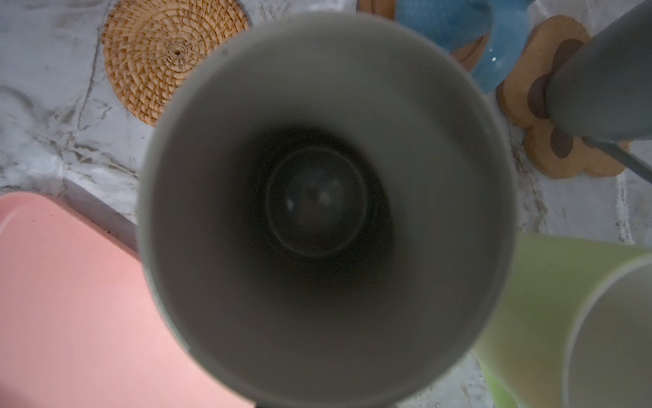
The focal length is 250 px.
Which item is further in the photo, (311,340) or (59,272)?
(59,272)

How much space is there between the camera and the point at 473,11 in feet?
0.391

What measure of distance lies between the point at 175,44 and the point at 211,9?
3.6cm

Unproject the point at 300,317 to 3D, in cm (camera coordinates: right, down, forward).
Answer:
(-0.8, 3.4, 8.2)

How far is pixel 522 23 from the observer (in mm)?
99

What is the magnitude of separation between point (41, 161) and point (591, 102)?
1.228 ft

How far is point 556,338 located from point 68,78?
30.8cm

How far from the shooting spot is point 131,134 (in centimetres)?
17.6

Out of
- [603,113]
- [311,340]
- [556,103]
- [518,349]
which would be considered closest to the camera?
[311,340]

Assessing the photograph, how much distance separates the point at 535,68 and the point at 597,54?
44 mm

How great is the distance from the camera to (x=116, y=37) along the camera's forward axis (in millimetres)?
169

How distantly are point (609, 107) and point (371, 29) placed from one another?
194 millimetres

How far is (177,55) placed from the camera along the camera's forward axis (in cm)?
17.4

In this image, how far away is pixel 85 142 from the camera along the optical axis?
17.3cm

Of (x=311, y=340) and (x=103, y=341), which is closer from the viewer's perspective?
(x=311, y=340)

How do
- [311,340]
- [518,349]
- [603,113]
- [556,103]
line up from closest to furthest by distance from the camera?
[311,340] < [518,349] < [603,113] < [556,103]

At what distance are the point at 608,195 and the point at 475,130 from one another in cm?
25.4

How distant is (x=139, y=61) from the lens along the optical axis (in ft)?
0.563

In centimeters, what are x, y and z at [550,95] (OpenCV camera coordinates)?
(17.0, -7.7, 19.2)

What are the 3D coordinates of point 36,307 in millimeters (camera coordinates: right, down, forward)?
(-204, 68, 170)

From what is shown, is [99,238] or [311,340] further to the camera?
[99,238]

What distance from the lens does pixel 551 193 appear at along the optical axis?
0.207 meters

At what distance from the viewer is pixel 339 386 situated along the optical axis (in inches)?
2.26
